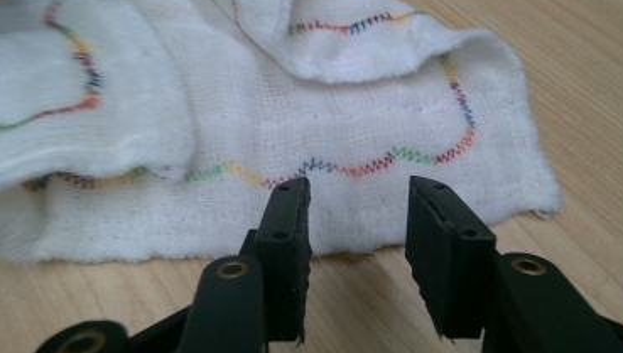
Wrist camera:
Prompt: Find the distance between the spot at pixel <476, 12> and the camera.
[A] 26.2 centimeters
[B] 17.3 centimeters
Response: [B] 17.3 centimeters

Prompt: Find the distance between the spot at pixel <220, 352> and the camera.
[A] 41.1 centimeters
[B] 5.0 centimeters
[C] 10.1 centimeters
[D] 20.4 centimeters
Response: [B] 5.0 centimeters

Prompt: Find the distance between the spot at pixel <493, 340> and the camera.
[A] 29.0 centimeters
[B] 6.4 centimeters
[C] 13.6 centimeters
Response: [B] 6.4 centimeters

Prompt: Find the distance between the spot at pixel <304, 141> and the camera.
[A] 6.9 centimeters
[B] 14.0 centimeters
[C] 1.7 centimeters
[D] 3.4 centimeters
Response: [B] 14.0 centimeters

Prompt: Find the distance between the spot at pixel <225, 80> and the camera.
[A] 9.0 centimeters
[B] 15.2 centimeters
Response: [B] 15.2 centimeters

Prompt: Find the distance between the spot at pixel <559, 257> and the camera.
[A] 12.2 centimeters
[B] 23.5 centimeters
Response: [A] 12.2 centimeters

